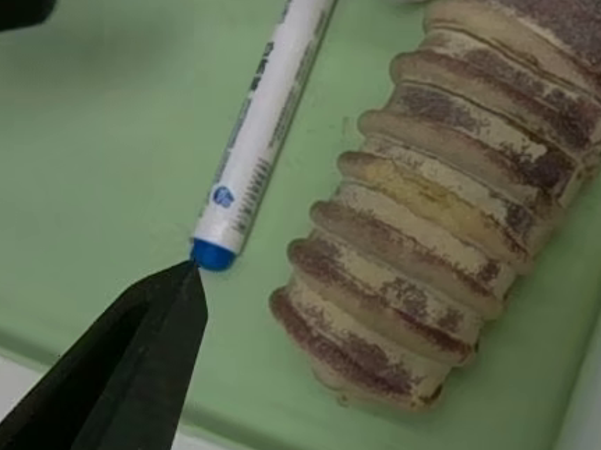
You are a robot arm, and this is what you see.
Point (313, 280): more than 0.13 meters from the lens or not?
Yes

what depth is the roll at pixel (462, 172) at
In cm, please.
25.2 centimeters, roughly.

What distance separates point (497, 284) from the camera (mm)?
I'd say 253 millimeters.

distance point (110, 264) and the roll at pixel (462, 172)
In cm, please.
I get 14.3 centimeters.

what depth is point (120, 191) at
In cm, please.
Approximately 34.6 centimeters.

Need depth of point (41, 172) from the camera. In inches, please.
The depth is 14.3 inches.

